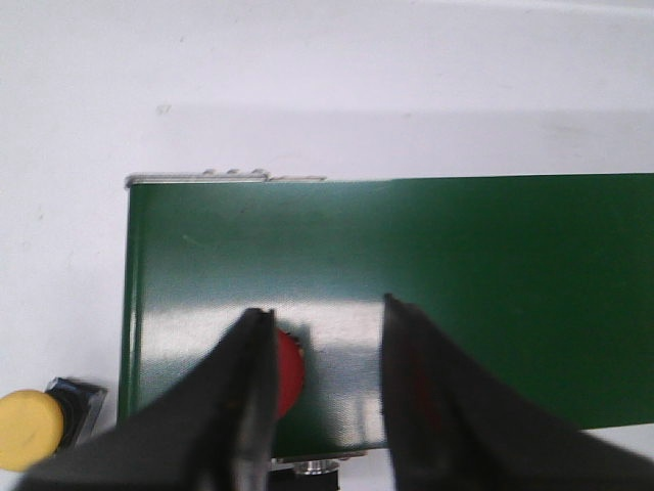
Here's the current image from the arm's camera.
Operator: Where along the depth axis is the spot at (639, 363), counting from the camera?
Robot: 11.3 inches.
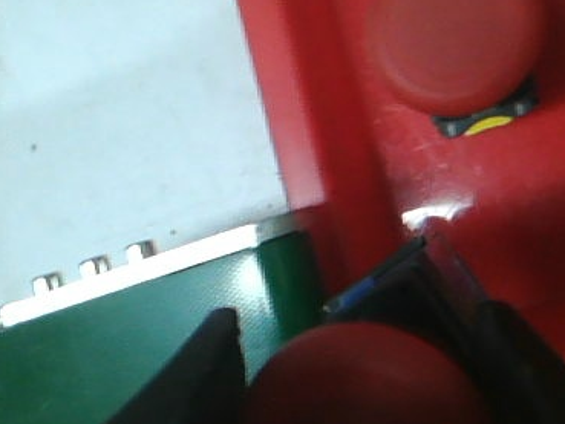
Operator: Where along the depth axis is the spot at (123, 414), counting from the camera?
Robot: 3.4 inches.
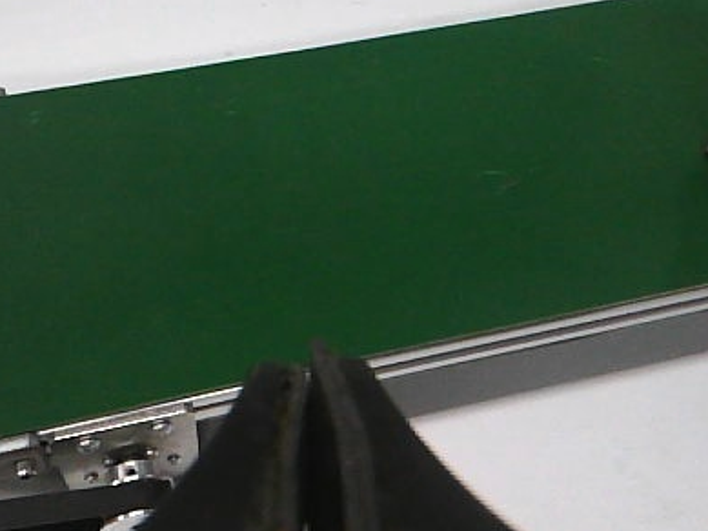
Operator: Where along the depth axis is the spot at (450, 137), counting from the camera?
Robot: 14.6 inches.
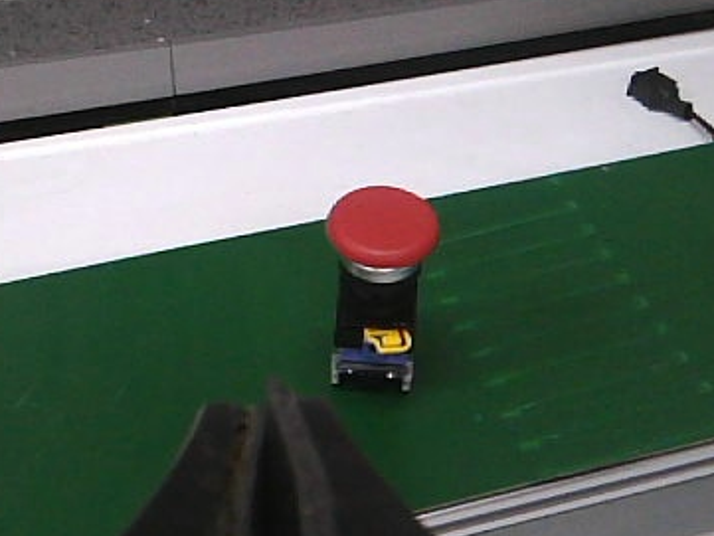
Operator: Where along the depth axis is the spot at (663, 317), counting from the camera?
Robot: 15.8 inches.
